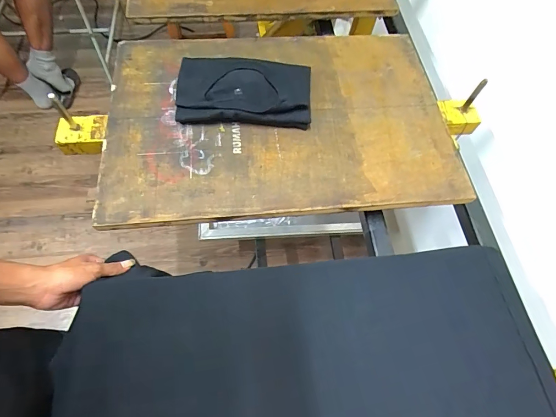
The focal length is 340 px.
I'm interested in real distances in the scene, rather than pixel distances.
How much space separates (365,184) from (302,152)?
0.387 ft

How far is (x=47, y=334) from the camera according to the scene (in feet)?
1.836

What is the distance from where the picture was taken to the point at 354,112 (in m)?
0.622

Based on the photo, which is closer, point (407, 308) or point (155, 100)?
point (407, 308)

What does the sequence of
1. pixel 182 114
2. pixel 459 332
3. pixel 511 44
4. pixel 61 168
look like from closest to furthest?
pixel 459 332
pixel 182 114
pixel 511 44
pixel 61 168

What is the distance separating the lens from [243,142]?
57.1 centimetres

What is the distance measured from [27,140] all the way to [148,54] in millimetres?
1255

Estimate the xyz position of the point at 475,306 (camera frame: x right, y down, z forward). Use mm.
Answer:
(280, 139, 481)

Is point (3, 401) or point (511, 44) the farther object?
point (511, 44)

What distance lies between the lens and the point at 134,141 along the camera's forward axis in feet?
1.876

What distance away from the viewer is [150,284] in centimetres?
46.6

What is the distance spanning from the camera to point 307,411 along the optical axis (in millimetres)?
398

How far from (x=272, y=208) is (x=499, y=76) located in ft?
3.186

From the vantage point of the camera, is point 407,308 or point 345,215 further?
point 345,215

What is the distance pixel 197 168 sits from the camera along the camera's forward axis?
0.547 m

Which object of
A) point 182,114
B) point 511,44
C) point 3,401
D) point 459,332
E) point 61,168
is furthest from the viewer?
point 61,168

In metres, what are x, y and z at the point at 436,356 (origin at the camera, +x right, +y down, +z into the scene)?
(0.215, 0.201, 0.458)

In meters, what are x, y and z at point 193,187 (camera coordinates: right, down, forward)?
(-0.134, -0.034, 0.529)

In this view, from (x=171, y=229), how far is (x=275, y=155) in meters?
0.958

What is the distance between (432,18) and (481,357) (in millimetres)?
1042

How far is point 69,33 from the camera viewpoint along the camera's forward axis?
1.699m

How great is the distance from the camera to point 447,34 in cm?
111.0

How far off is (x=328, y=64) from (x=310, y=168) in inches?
10.37
